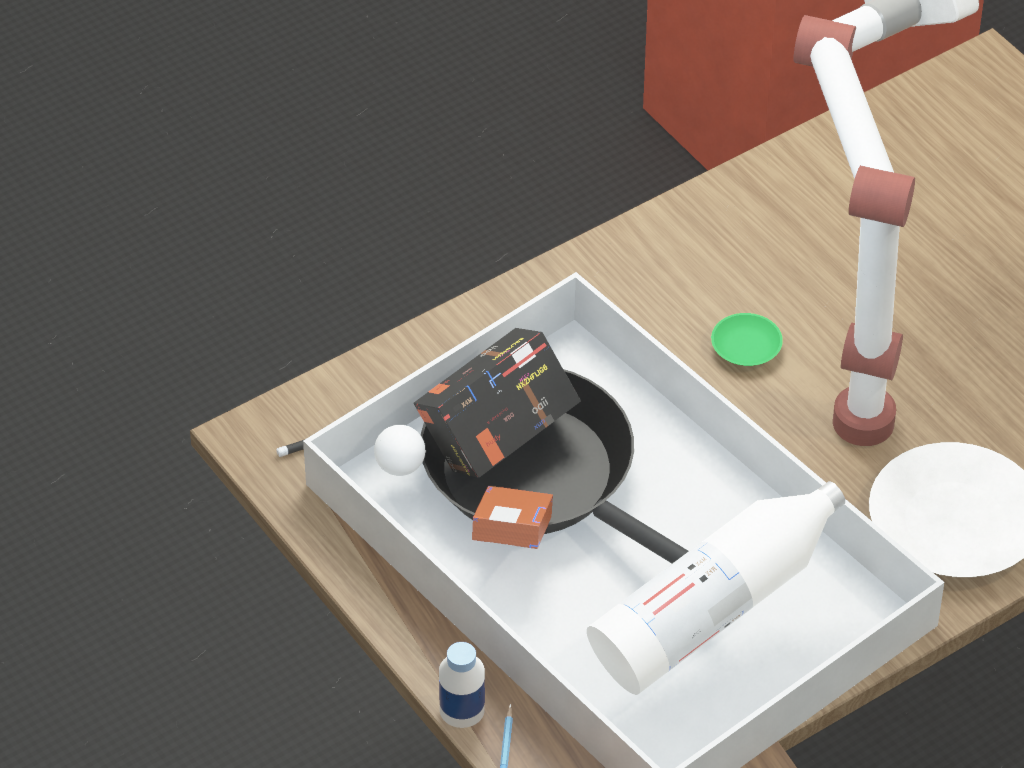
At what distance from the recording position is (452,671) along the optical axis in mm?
3669

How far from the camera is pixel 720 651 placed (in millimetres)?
3788

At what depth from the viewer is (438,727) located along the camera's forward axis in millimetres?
3729

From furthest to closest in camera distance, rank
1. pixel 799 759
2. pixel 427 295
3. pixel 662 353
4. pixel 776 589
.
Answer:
pixel 427 295 → pixel 799 759 → pixel 662 353 → pixel 776 589

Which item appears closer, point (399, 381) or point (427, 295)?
point (399, 381)

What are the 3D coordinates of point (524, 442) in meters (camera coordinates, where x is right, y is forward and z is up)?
(0.014, 3.917, -0.065)

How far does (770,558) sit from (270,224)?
159.5 cm

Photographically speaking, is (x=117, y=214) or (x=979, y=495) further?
(x=117, y=214)

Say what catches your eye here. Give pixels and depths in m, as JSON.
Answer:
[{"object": "bottle", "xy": [710, 587], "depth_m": 3.672}]

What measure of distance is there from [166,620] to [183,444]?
306mm

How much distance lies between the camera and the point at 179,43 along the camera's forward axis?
211.05 inches

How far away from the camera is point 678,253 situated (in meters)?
4.190

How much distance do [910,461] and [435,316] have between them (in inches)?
23.15

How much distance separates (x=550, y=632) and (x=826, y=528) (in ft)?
1.103

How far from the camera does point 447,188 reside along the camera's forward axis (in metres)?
5.154

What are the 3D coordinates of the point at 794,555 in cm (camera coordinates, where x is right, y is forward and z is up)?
(29.8, 370.7, -18.1)

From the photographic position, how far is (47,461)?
4.800m

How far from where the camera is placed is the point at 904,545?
3875 mm
